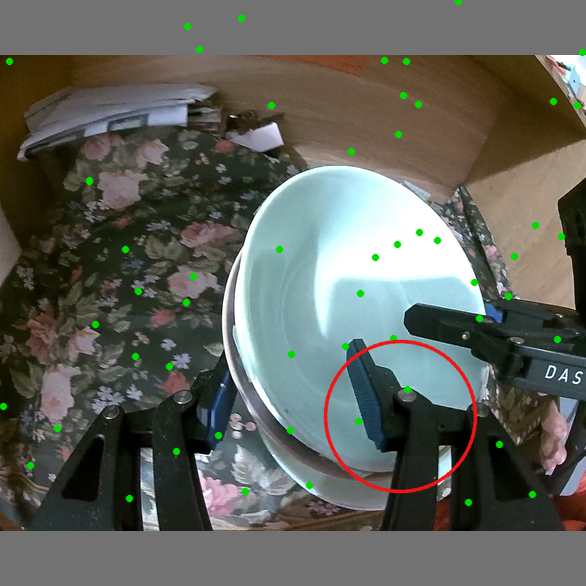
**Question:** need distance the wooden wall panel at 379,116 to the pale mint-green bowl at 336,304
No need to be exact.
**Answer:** Approx. 37 cm.

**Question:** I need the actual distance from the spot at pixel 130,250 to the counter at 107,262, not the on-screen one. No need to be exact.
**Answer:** Approx. 3 cm.

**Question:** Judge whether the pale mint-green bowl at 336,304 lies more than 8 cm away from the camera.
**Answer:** Yes.

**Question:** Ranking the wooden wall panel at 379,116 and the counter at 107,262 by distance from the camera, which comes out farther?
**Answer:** The wooden wall panel.

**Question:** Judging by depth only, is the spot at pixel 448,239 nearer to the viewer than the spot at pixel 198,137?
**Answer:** Yes.

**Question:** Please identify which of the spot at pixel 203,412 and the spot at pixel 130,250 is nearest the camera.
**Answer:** The spot at pixel 203,412.

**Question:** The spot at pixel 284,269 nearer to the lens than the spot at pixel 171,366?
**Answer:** Yes.

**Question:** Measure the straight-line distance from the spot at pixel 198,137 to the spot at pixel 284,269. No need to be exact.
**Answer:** Approx. 21 cm.

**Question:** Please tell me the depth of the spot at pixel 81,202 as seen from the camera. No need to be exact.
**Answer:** Approx. 21 cm.

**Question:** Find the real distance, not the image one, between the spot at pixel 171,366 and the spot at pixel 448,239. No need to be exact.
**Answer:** Approx. 22 cm.

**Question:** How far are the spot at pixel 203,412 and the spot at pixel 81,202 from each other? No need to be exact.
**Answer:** Approx. 29 cm.

